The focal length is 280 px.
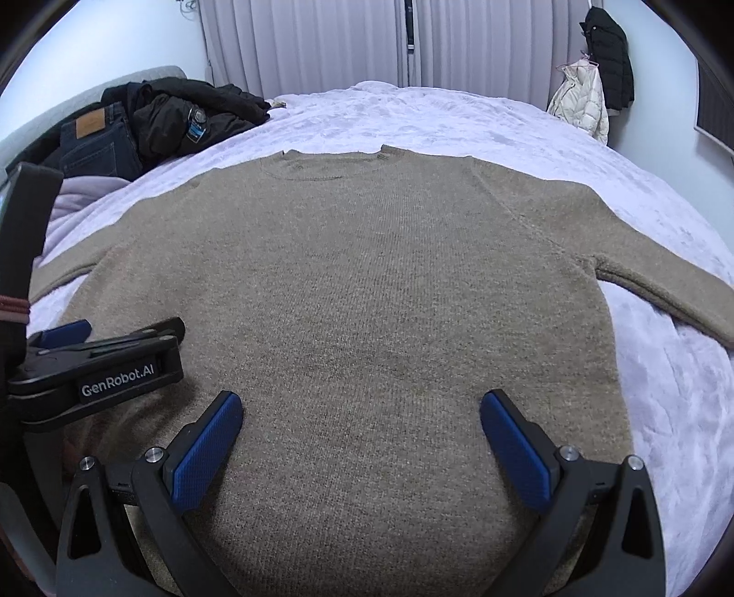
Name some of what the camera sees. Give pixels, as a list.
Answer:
- white puffer coat [580,104]
- black coat [610,50]

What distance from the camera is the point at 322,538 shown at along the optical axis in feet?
0.209

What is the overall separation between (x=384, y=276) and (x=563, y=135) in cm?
72.8

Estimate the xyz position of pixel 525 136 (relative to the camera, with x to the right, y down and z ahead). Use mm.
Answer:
(285, -304, 351)

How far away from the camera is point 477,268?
0.138m

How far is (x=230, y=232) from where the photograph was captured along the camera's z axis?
0.193 metres

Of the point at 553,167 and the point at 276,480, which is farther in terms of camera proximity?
the point at 553,167

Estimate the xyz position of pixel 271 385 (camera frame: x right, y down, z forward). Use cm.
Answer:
(-3.4, 2.8, 10.4)

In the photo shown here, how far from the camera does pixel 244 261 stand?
6.58 inches

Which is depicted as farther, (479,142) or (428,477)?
(479,142)

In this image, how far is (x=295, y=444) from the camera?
8.7 centimetres

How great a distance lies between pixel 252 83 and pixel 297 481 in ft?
7.227

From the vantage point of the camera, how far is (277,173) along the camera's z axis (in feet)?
0.889

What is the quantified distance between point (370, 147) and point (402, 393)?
1.113ft

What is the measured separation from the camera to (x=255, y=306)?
0.137 m

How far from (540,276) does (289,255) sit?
0.476 ft

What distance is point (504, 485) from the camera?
0.069 meters

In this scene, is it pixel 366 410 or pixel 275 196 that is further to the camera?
pixel 275 196
